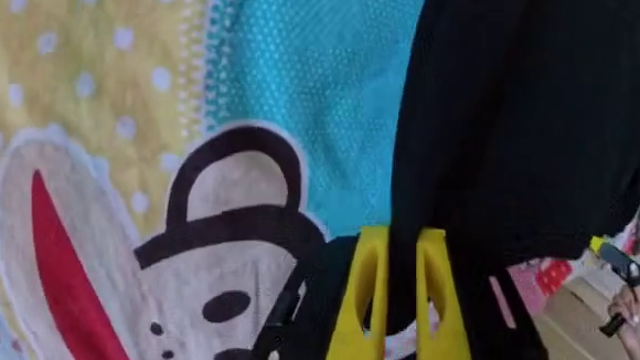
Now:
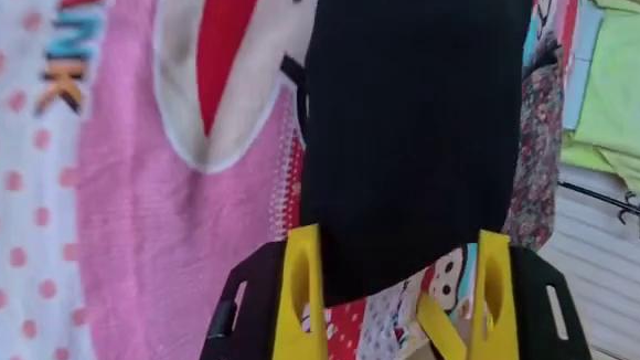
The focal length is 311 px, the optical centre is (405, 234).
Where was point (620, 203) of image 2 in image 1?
out of view
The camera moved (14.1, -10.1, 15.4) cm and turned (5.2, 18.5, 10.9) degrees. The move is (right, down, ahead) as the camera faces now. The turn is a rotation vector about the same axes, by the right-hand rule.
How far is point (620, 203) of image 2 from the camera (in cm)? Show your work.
In image 1: out of view, so can't triangulate
Depth ~ 170.5 cm
